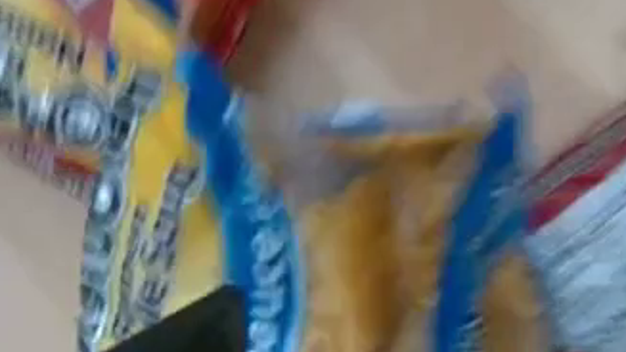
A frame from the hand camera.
### Need the farther of the surface at column 445, row 234 and the surface at column 33, row 186 from the camera.
The surface at column 33, row 186.

### How much more remote from the camera is the surface at column 598, row 245 than the surface at column 391, row 274 in mm? No need to be exact.
Roughly 26 millimetres.

### What's the camera depth reading for the surface at column 448, row 79 in mm? No need to be exact.
Roughly 207 millimetres.

### depth from camera for the surface at column 178, row 186
(in mm) No need to be exact.
Roughly 143 millimetres.

### Let me check the distance from the surface at column 448, row 79 to the surface at column 445, row 234. (in mm) No need to be exact.
Roughly 79 millimetres.

### Range to the surface at column 491, row 333 in mm? No need to be exact.
Roughly 152 millimetres.

